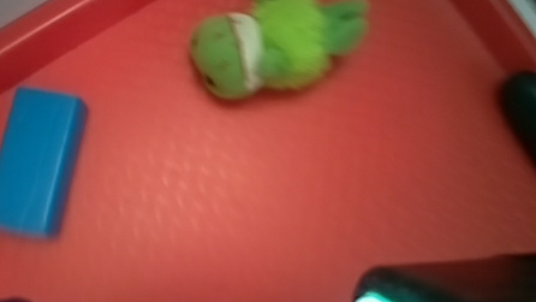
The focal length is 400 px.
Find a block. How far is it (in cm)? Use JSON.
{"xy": [46, 120], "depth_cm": 16.3}
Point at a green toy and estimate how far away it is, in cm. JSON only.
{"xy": [281, 47], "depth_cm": 15.7}
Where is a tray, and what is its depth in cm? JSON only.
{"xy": [222, 231], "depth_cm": 17.7}
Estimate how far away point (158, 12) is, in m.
0.19
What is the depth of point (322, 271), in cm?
17.8
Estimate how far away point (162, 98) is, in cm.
18.3
